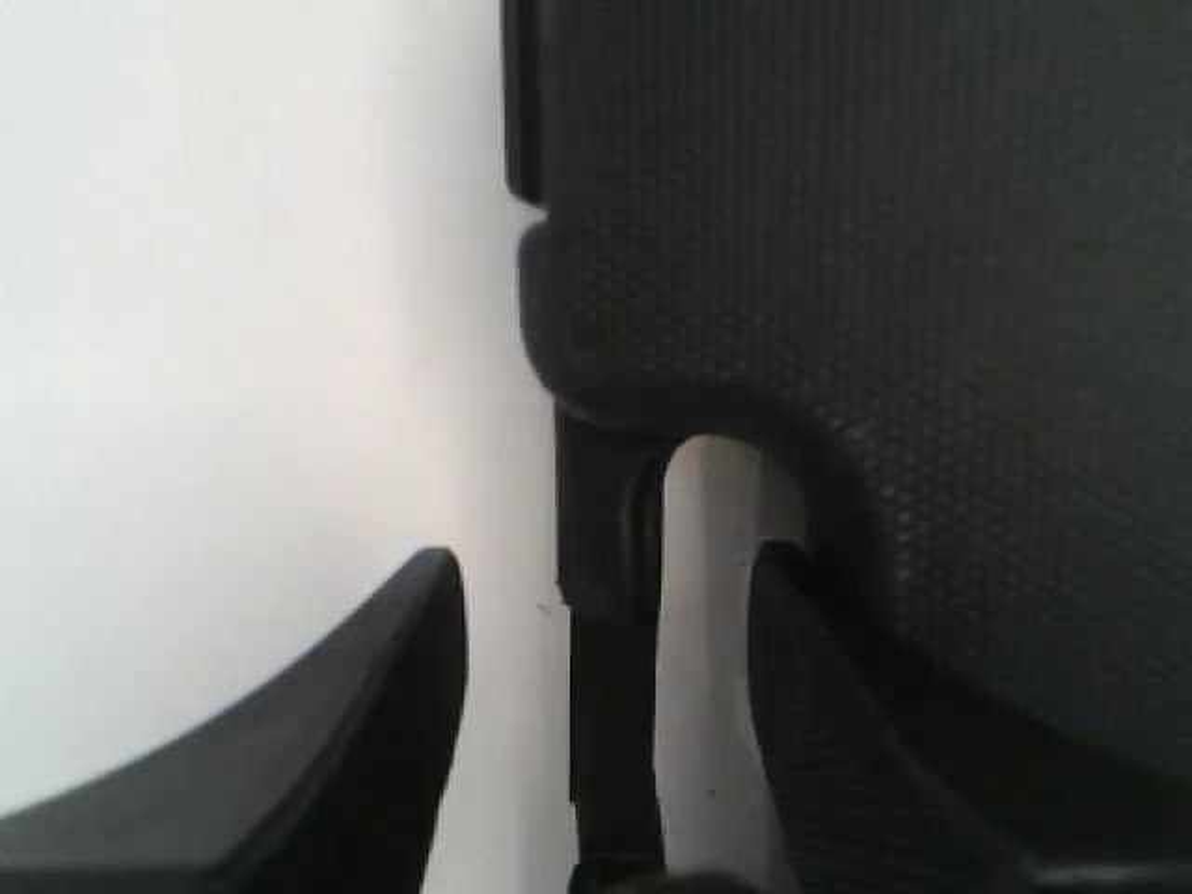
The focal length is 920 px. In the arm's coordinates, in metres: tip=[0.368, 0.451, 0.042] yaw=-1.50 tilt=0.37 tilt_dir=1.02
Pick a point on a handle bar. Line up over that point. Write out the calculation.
Handle bar: at (606, 729)
Spot straight below the gripper: (638, 620)
Offset right in the picture ≈ -0.007 m
Offset up in the picture ≈ -0.023 m
Picture right, in the arm's axes = (cos(yaw), sin(yaw)) = (cos(-1.50), sin(-1.50)) = (0.071, -0.997)
Picture up, in the arm's axes = (-sin(yaw), cos(yaw)) = (0.997, 0.071)
Move = offset right × picture right + offset up × picture up = -0.007 × (0.071, -0.997) + (-0.023) × (0.997, 0.071) = (-0.023, 0.005) m
New position = tip + move = (0.368, 0.451) + (-0.023, 0.005) = (0.345, 0.456) m
Length of the move = √((-0.023)² + 0.005²) = 0.024 m
Lined up to begin with (within 0.02 m)? 0.024 ≥ 0.02, so no
